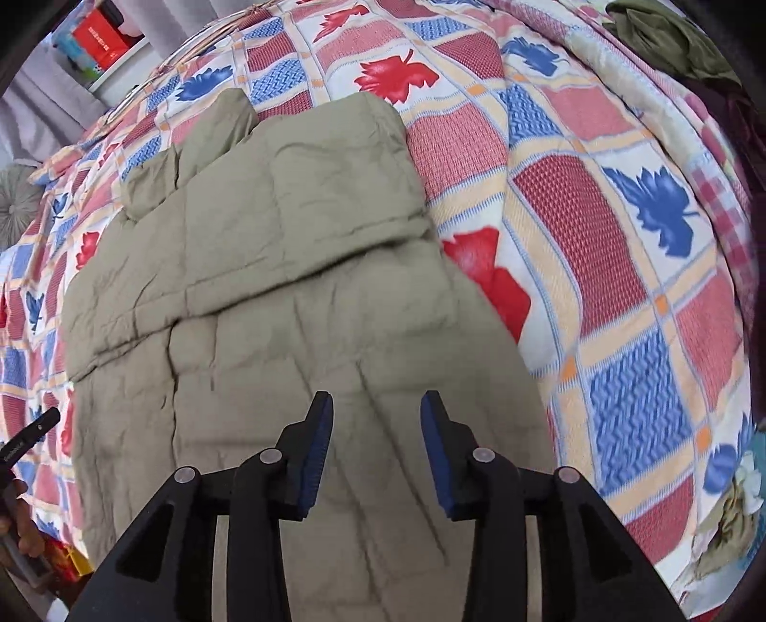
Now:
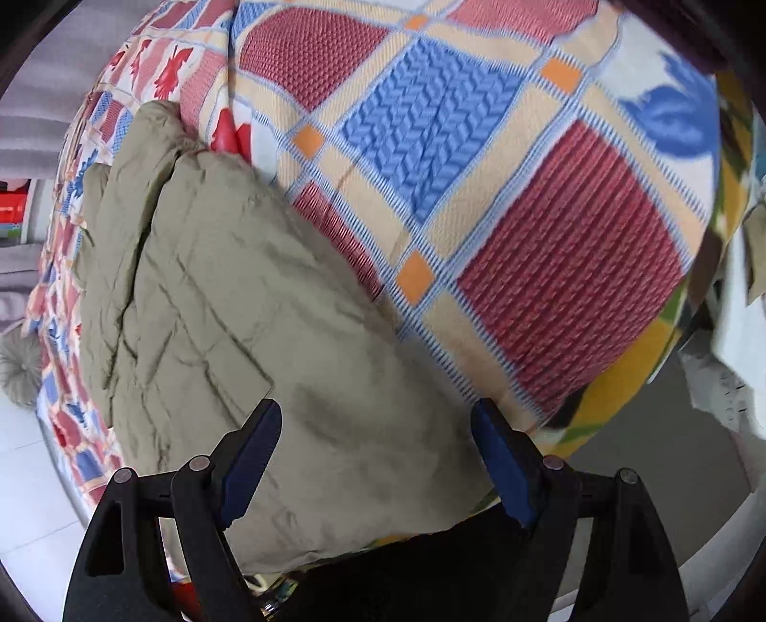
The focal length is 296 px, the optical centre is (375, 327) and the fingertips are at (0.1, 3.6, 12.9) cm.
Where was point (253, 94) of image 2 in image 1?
[536, 251]
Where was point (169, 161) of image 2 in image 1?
[411, 232]
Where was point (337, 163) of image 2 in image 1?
[577, 408]
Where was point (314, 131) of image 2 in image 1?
[572, 359]
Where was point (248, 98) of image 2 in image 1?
[527, 248]
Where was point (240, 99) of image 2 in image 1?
[512, 235]
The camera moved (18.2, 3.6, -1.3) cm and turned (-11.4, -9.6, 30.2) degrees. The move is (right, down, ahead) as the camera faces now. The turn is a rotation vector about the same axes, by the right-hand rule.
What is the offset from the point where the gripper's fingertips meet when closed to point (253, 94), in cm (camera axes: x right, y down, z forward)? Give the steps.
Same point in image 1: (536, 251)
Lens distortion: too large to triangulate
Estimated depth ≈ 15.4 cm
Right of the camera ≈ -9.1 cm
Down from the camera ≈ -17.2 cm
From the fingertips = (right, down, depth) - fingertips = (-9.1, -17.2, 15.4) - (0.1, 3.6, 12.9) = (-9.2, -20.8, 2.5) cm
Between the fingers? no
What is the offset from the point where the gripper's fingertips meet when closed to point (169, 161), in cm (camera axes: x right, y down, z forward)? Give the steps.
Same point in image 1: (411, 232)
Lens distortion: too large to triangulate
Estimated depth ≈ 17.4 cm
Right of the camera ≈ -17.4 cm
Down from the camera ≈ -14.0 cm
From the fingertips = (right, down, depth) - fingertips = (-17.4, -14.0, 17.4) - (0.1, 3.6, 12.9) = (-17.5, -17.6, 4.5) cm
Between the fingers? no
